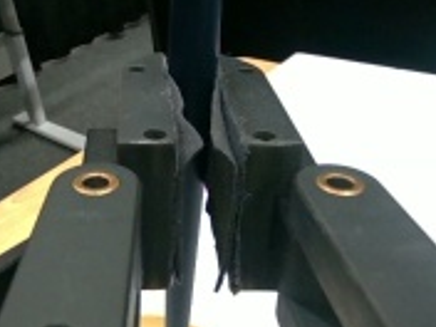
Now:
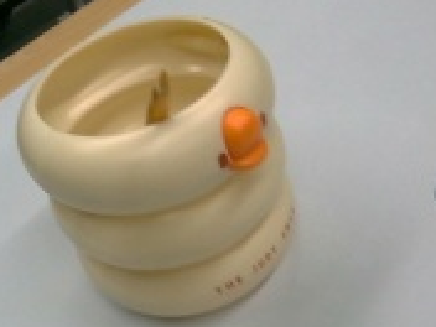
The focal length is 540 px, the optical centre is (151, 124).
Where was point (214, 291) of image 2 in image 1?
out of view
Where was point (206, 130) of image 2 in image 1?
out of view
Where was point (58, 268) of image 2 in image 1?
out of view
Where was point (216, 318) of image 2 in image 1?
out of view
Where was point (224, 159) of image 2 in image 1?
out of view
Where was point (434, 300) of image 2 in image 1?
out of view
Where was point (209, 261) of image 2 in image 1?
out of view
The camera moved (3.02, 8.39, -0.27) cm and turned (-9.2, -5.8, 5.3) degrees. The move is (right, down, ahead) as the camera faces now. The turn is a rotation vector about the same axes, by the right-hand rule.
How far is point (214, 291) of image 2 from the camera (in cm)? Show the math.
Same point in image 1: out of view, so can't triangulate
Depth by eye ~ 21.2 cm
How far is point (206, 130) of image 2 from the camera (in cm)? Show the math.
Same point in image 1: out of view, so can't triangulate
Depth by eye ~ 17.7 cm
